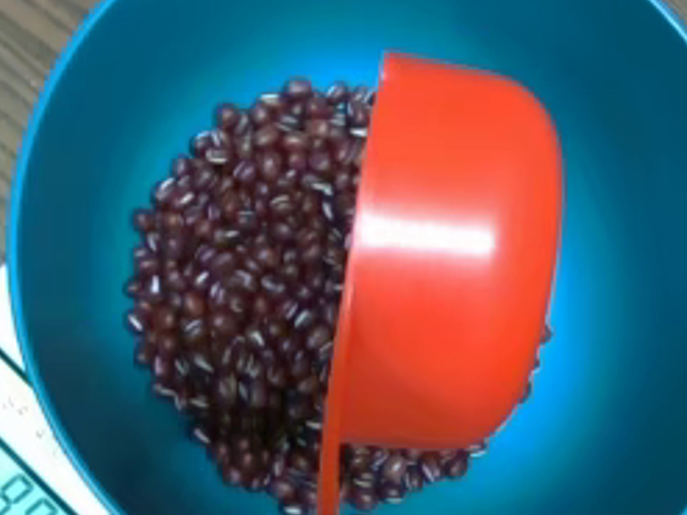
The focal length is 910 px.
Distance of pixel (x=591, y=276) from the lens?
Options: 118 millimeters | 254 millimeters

254 millimeters

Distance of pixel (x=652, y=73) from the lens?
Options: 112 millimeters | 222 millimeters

222 millimeters

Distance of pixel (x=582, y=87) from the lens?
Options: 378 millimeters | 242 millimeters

242 millimeters

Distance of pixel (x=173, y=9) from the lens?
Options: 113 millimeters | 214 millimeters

214 millimeters

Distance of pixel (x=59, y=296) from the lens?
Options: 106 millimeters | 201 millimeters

201 millimeters

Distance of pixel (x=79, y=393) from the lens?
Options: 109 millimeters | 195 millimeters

195 millimeters

